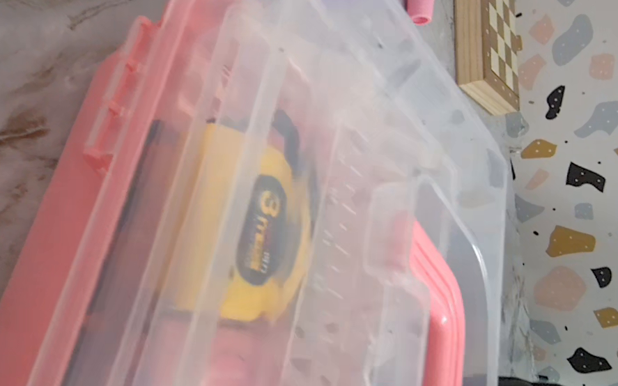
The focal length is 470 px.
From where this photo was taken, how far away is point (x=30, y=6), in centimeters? 17.3 cm
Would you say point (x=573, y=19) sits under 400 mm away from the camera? no
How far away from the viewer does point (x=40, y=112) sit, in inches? 6.9 in
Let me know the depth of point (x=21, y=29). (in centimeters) 17.0 cm
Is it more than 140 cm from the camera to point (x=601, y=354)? no
